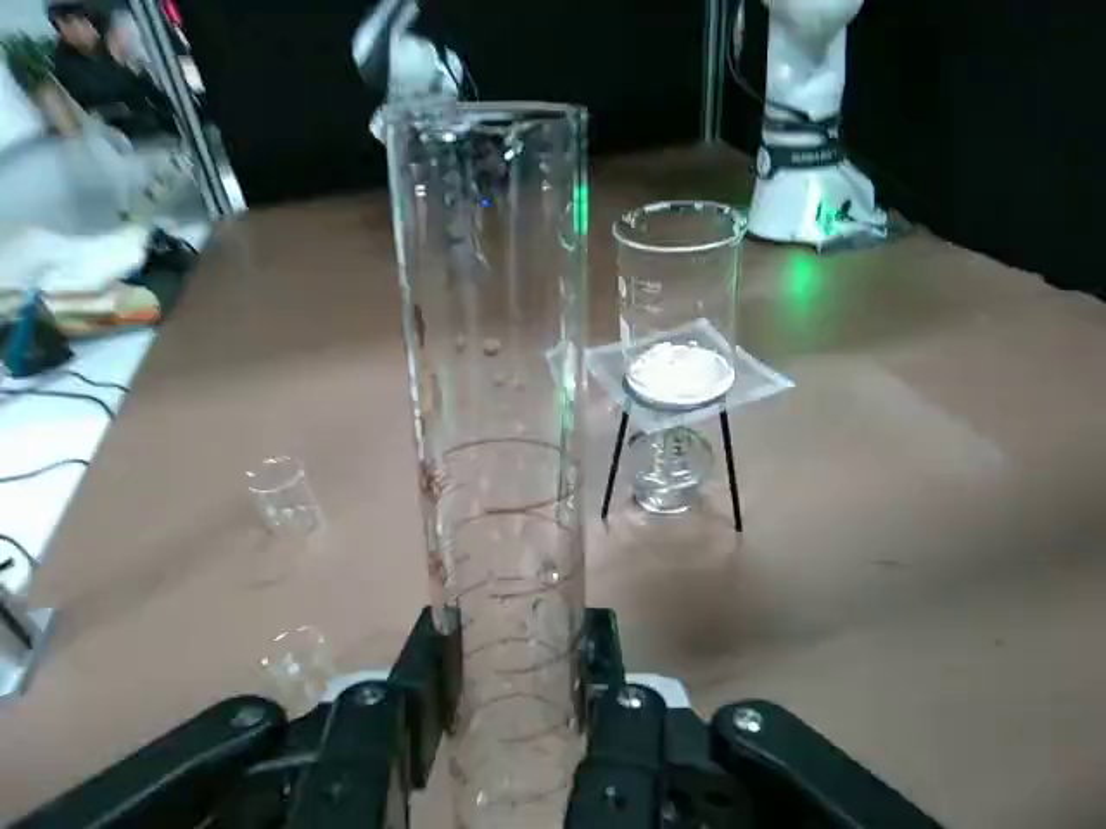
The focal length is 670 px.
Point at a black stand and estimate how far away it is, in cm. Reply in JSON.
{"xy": [735, 501], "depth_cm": 54.5}
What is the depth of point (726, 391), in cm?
49.9
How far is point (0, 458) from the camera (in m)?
0.739
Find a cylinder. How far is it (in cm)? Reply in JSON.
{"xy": [489, 177], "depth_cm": 10.6}
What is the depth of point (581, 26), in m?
1.418
